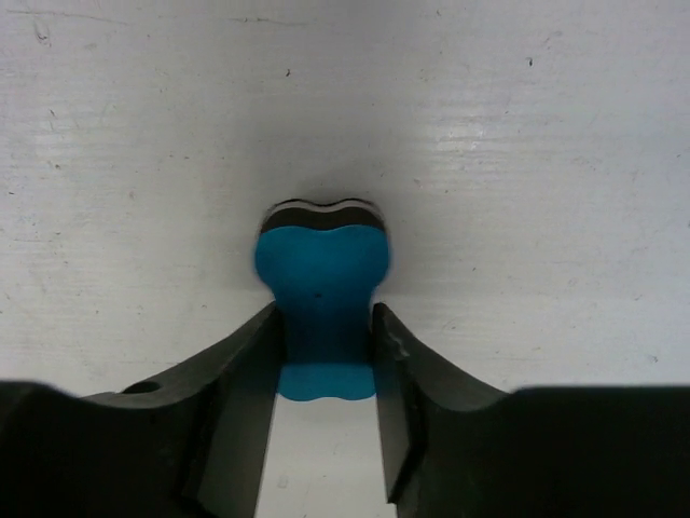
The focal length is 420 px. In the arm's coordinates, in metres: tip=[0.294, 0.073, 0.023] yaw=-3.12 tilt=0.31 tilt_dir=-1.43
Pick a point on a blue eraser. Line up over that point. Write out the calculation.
Blue eraser: at (321, 258)
Going straight down, the gripper lands at: (327, 312)
Gap right in the image ≈ 0.000 m
Gap up in the image ≈ 0.033 m
Image right, in the arm's axes = (cos(yaw), sin(yaw)) = (cos(-3.12), sin(-3.12)) = (-1.000, -0.022)
Image up, in the arm's axes = (-sin(yaw), cos(yaw)) = (0.022, -1.000)
Move = gap right × image right + gap up × image up = 0.000 × (-1.000, -0.022) + 0.033 × (0.022, -1.000) = (0.001, -0.033) m
Target = tip + move = (0.294, 0.073) + (0.001, -0.033) = (0.295, 0.040) m
Distance to move = √(0.001² + (-0.033)²) = 0.033 m
Lined up before moving (within 0.02 m)? 0.033 ≥ 0.02, so no
